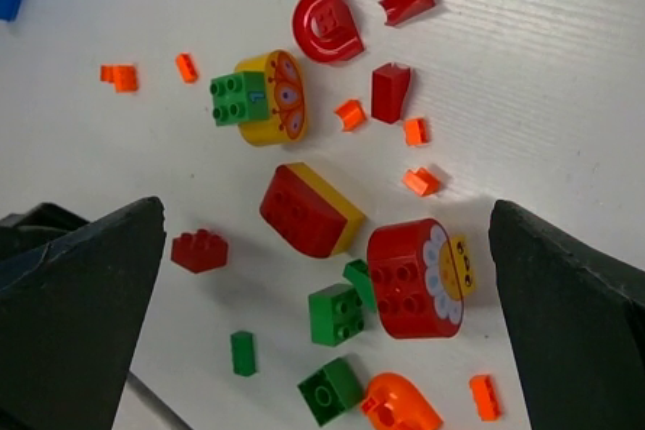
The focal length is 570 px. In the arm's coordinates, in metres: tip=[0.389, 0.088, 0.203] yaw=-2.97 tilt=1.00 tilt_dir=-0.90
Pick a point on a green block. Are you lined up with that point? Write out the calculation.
Green block: at (331, 390)
Going straight down, the gripper lands at: (553, 164)
Gap right in the image ≈ -0.138 m
Gap up in the image ≈ -0.157 m
Image right, in the arm's axes = (cos(yaw), sin(yaw)) = (cos(-2.97), sin(-2.97)) = (-0.985, -0.171)
Image up, in the arm's axes = (-sin(yaw), cos(yaw)) = (0.171, -0.985)
Move = gap right × image right + gap up × image up = -0.138 × (-0.985, -0.171) + (-0.157) × (0.171, -0.985) = (0.109, 0.178) m
Target = tip + move = (0.389, 0.088) + (0.109, 0.178) = (0.498, 0.266) m
Distance to move = √(0.109² + 0.178²) = 0.209 m
Lined up (within 0.02 m)? 0.209 ≥ 0.02, so no
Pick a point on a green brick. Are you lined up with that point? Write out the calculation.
Green brick: at (238, 93)
Going straight down, the gripper lands at: (553, 164)
Gap right in the image ≈ -0.177 m
Gap up in the image ≈ 0.041 m
Image right, in the arm's axes = (cos(yaw), sin(yaw)) = (cos(-2.97), sin(-2.97)) = (-0.985, -0.171)
Image up, in the arm's axes = (-sin(yaw), cos(yaw)) = (0.171, -0.985)
Move = gap right × image right + gap up × image up = -0.177 × (-0.985, -0.171) + 0.041 × (0.171, -0.985) = (0.181, -0.010) m
Target = tip + move = (0.389, 0.088) + (0.181, -0.010) = (0.570, 0.078) m
Distance to move = √(0.181² + (-0.010)²) = 0.181 m
Lined up (within 0.02 m)? 0.181 ≥ 0.02, so no
